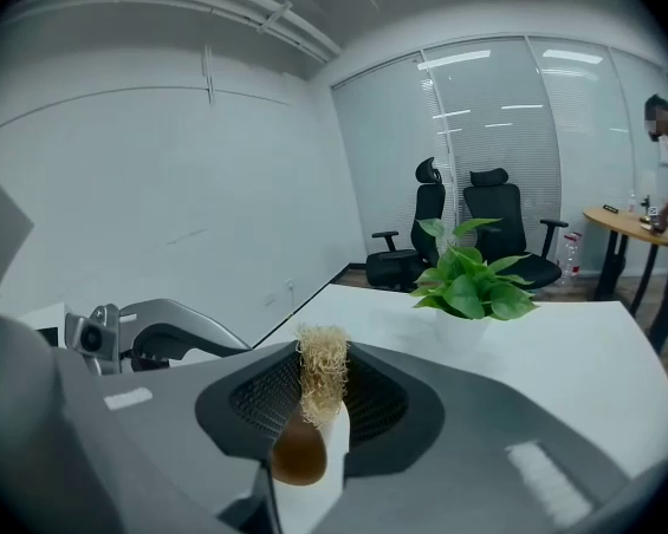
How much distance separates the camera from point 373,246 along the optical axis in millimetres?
2190

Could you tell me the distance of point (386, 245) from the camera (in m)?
2.079

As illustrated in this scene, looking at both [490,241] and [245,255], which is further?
[245,255]

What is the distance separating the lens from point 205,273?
0.990 metres

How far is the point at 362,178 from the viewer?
6.227ft

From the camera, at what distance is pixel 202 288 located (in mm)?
979

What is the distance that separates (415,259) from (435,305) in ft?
3.662

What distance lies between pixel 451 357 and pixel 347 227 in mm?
2071

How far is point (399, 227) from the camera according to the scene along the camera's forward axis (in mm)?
1903

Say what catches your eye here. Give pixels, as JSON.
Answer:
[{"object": "small brush", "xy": [312, 414]}]

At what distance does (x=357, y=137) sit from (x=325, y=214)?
955 millimetres

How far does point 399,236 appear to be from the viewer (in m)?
1.945

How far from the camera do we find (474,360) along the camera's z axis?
244 mm

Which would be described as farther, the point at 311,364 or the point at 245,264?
the point at 245,264

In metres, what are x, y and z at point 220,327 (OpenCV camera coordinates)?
(-0.081, 0.045, 0.112)

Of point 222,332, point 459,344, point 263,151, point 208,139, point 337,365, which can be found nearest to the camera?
point 337,365

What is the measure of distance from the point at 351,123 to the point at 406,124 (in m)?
0.615

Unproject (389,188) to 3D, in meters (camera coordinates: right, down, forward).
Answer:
(0.603, -0.840, 1.778)
